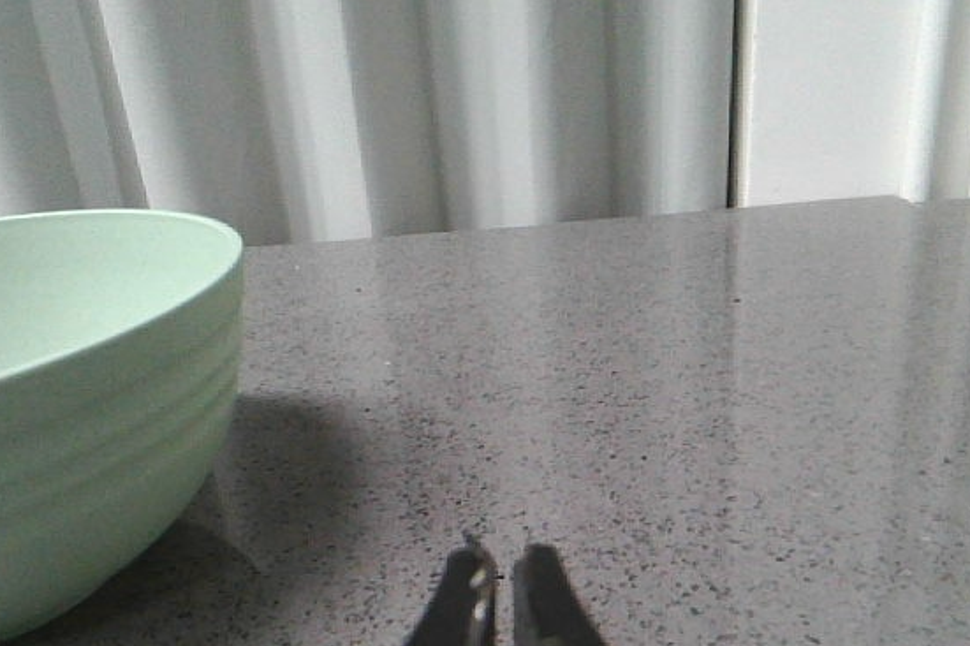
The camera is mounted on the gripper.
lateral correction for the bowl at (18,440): Left.
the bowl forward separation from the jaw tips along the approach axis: 3.0 inches.
